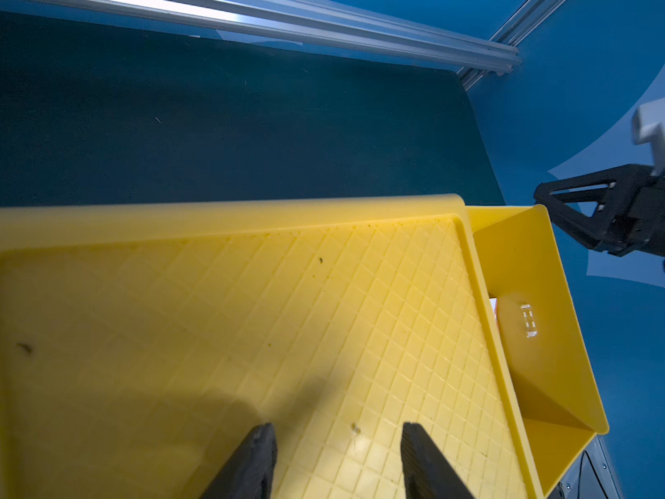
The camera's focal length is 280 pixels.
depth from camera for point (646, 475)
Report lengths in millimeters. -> Roughly 506 millimeters
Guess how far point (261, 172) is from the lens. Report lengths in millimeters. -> Roughly 345 millimeters
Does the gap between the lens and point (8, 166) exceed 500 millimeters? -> No
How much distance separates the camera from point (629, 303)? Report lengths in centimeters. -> Roughly 48.9 centimeters
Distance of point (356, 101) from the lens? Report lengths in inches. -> Roughly 17.5 inches
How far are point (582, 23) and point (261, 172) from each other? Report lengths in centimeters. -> Roughly 58.6 centimeters
